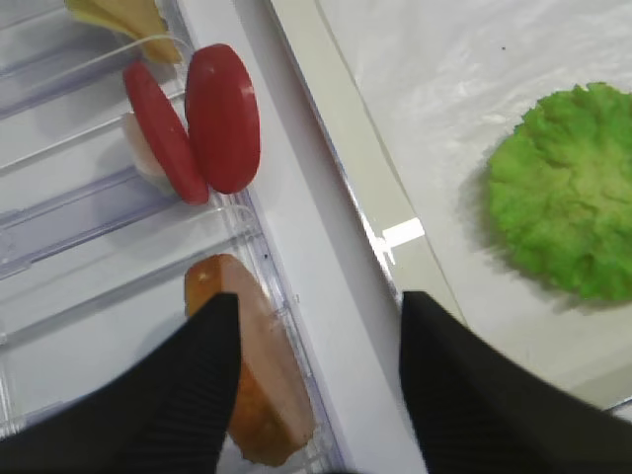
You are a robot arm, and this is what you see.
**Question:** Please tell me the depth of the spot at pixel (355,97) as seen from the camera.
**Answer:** Looking through the camera, the spot at pixel (355,97) is about 313 mm away.

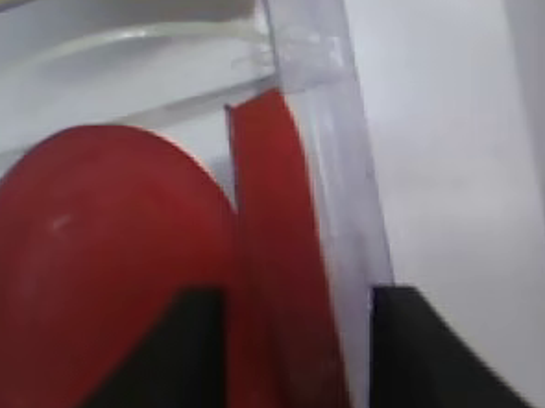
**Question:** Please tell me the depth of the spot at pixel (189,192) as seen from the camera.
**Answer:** Looking through the camera, the spot at pixel (189,192) is about 172 mm away.

